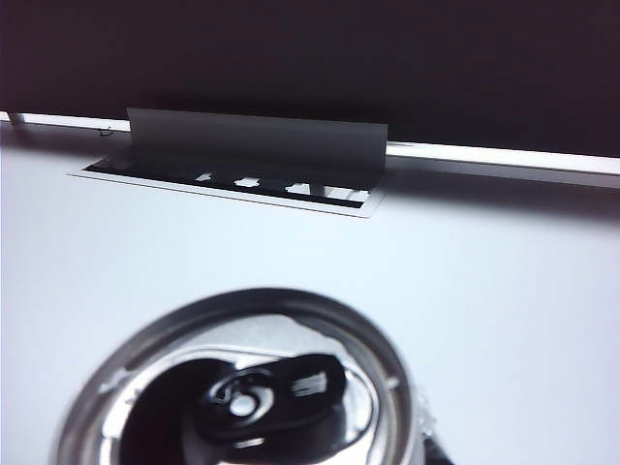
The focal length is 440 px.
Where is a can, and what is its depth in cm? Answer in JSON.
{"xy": [255, 375], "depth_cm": 25.4}
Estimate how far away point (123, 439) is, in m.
0.22
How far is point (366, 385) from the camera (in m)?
0.25
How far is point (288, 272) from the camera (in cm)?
33.9
